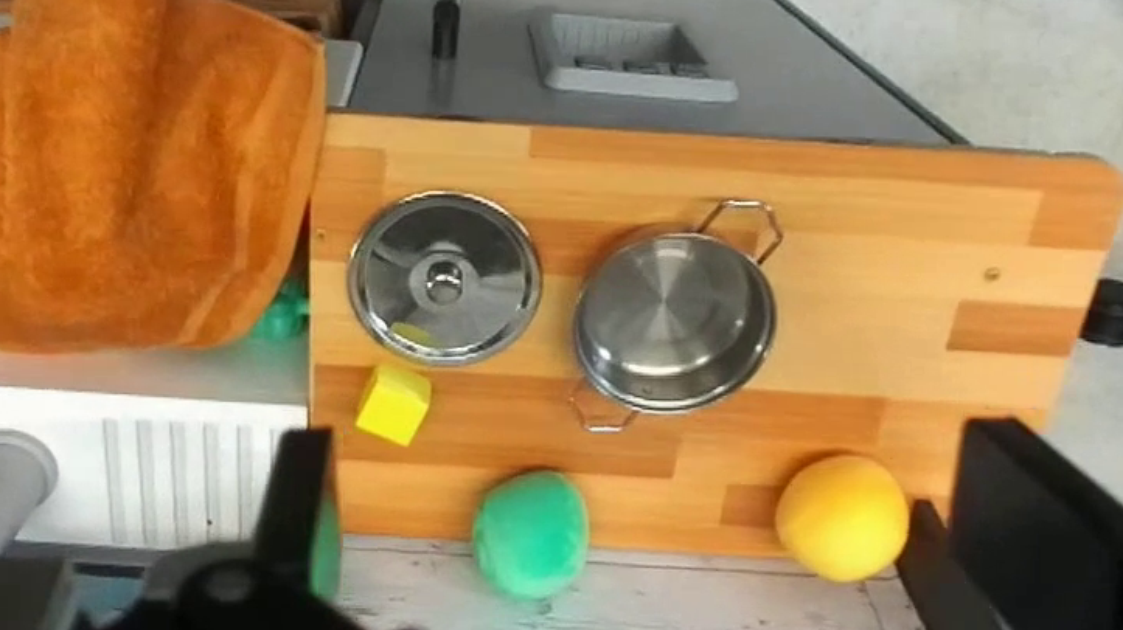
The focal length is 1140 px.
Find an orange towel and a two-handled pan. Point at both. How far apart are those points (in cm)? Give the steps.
Orange towel: pixel (95, 148), depth ≈ 51.9 cm
Two-handled pan: pixel (676, 325), depth ≈ 57.9 cm
Offset in the image plane ≈ 28.7 cm
Depth offset = 57.9 - 51.9 = 6.0 cm
Straight-line distance = √(offset in the image plane² + depth offset²) = √(28.7² + 6.0²) = 29.3 cm
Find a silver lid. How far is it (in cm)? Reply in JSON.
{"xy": [445, 280], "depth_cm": 57.9}
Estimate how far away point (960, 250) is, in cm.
57.5
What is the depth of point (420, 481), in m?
0.64
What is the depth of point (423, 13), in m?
0.80
